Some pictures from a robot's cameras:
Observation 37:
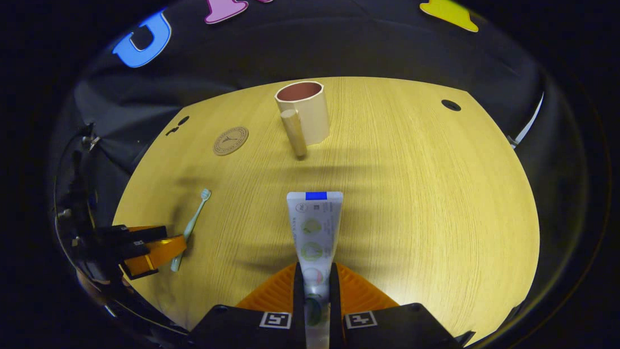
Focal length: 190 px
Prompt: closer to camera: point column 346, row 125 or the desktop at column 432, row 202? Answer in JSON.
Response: {"estimate": "desktop at column 432, row 202"}

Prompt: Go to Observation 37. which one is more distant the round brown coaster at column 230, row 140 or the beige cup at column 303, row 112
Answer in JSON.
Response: {"estimate": "round brown coaster"}

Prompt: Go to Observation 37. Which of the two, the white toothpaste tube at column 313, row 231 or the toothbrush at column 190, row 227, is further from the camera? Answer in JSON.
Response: {"estimate": "toothbrush"}

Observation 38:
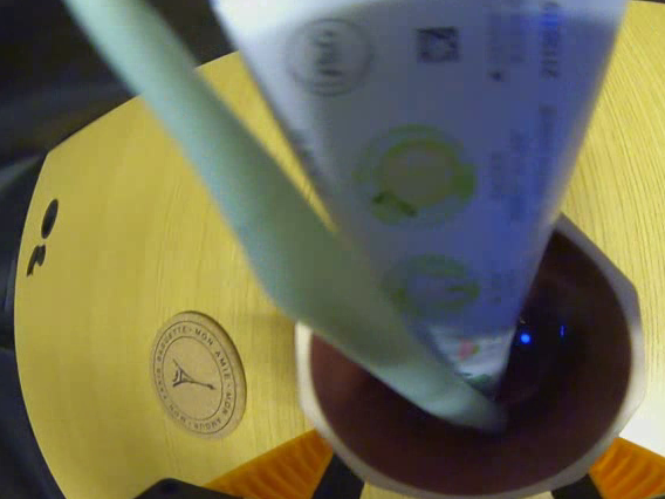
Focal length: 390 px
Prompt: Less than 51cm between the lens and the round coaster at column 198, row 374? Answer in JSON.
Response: {"estimate": true}

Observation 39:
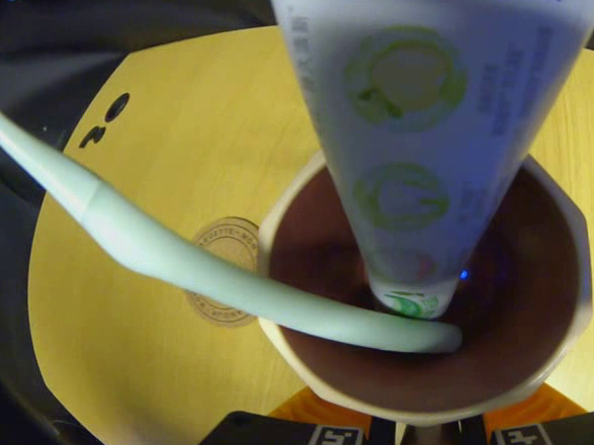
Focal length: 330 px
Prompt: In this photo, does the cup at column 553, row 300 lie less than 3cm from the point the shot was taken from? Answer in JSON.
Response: {"estimate": false}

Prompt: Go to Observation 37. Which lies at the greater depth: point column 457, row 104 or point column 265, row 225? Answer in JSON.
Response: {"estimate": "point column 457, row 104"}

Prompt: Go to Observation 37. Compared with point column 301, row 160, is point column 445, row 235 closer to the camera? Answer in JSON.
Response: {"estimate": true}

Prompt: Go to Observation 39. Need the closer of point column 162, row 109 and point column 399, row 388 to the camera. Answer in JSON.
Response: {"estimate": "point column 399, row 388"}

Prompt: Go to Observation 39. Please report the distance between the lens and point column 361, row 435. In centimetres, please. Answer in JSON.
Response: {"estimate_cm": 7}

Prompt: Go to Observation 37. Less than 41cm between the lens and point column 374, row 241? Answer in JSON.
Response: {"estimate": true}

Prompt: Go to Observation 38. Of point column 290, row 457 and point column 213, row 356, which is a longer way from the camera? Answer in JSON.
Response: {"estimate": "point column 213, row 356"}

